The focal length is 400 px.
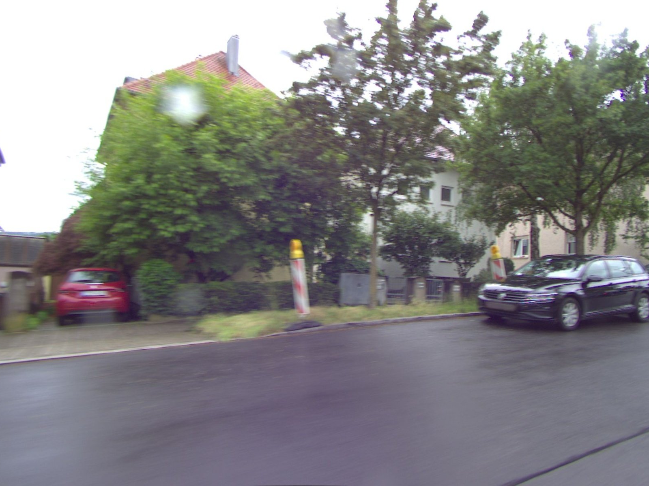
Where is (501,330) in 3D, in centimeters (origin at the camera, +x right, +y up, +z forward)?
(350, -168, 813)

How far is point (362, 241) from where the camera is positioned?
46.8 feet

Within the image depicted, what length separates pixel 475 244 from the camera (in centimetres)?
2064

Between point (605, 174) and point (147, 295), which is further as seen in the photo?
point (605, 174)

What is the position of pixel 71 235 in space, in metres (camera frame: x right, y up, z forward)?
(-8.30, 0.24, 12.67)

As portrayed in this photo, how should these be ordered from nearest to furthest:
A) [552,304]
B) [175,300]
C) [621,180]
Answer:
[552,304], [175,300], [621,180]

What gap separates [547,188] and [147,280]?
38.2 feet

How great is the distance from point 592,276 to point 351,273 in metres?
6.83

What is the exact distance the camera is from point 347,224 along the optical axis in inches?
535

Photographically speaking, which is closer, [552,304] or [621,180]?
[552,304]

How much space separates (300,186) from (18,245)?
42.9 feet

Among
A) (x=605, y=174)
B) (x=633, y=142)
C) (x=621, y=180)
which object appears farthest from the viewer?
(x=605, y=174)

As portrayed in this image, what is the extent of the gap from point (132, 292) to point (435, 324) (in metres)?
9.33

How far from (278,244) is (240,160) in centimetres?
280

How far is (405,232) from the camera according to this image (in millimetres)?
17329

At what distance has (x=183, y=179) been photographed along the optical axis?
394 inches

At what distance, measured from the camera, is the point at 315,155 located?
38.6 ft

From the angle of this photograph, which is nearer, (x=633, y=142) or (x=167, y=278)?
(x=167, y=278)

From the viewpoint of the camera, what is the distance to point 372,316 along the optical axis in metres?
8.61

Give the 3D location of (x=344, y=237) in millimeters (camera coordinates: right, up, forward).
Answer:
(654, 174, 13225)

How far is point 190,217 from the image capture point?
9.97 m

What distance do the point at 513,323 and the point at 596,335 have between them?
138 cm

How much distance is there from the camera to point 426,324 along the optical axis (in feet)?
27.6
